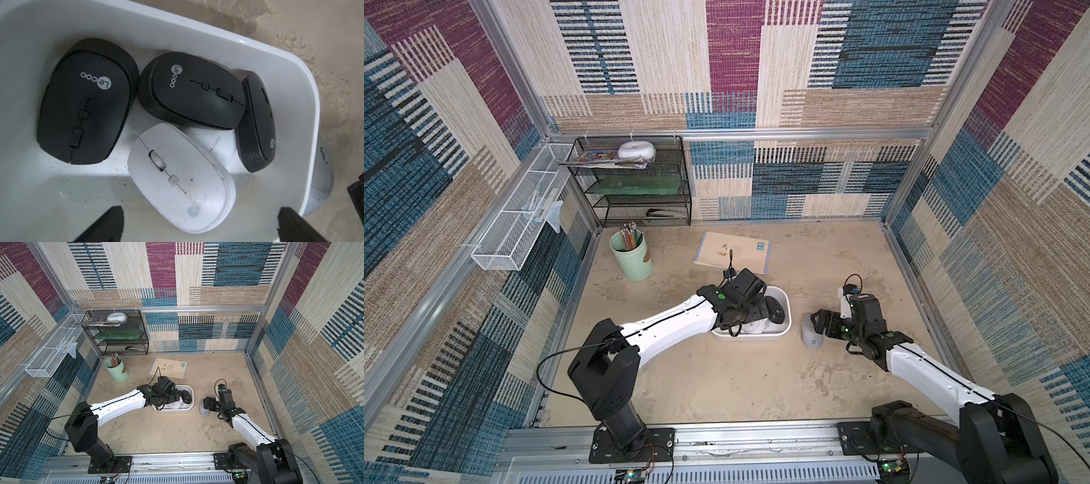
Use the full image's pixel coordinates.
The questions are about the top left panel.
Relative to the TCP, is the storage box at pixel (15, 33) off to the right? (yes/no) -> No.
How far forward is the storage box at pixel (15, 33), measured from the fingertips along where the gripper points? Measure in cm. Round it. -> Around 4 cm to go.
